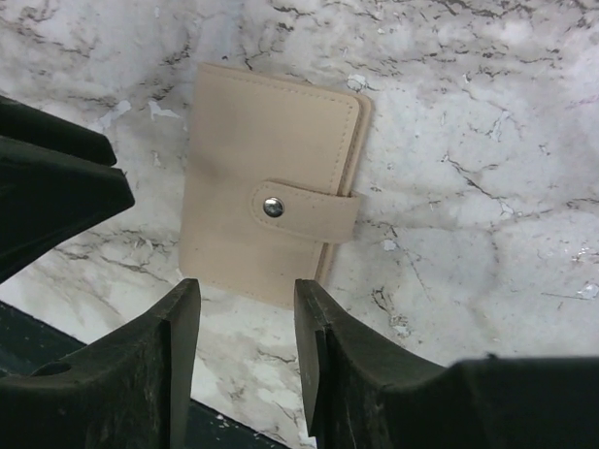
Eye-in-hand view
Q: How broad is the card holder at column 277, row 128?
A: Around 8.6 cm, I'd say.
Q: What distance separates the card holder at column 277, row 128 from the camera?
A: 19.0 cm or so.
